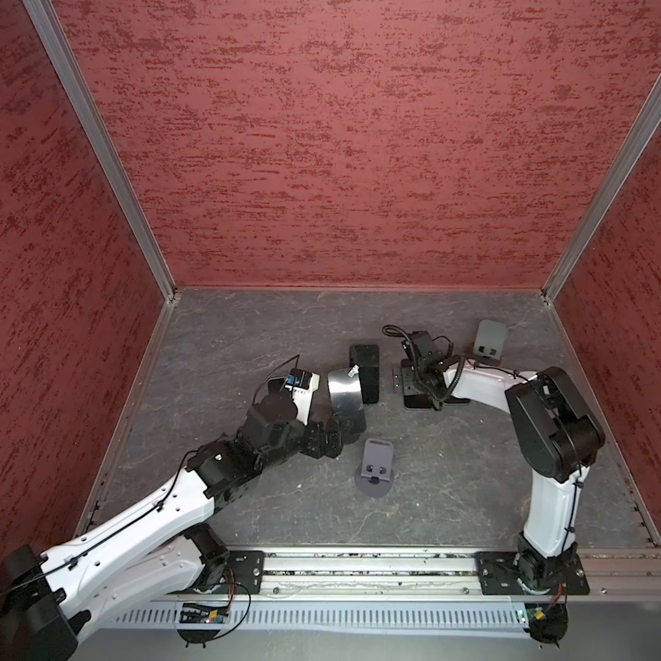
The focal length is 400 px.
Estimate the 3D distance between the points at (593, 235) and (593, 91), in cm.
37.8
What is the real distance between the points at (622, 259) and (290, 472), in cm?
93.3
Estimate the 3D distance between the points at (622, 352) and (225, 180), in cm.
105.3
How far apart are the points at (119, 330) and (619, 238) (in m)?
1.26
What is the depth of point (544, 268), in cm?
120.9
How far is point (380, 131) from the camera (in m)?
0.88
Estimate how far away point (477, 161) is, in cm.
94.0
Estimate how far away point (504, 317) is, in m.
1.18
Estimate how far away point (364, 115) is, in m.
0.85
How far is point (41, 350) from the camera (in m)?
0.74
